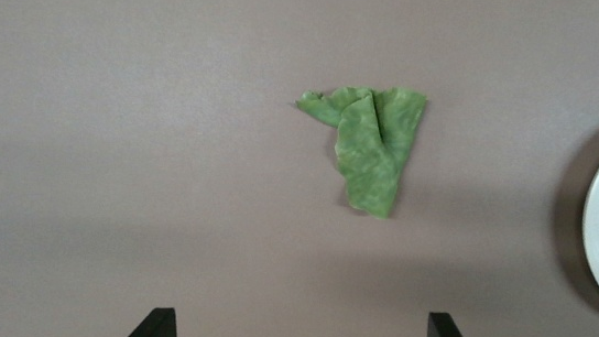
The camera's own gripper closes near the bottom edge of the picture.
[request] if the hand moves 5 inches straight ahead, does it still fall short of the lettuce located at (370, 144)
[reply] yes
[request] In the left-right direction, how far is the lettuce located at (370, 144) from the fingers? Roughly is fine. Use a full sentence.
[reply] The lateral offset of the lettuce located at (370, 144) from the gripper fingertips is 2 inches to the right.
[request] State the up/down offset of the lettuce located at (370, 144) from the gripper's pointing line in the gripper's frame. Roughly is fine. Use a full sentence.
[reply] Relative to where the jaws point in the wrist view, the lettuce located at (370, 144) is 3 inches up.
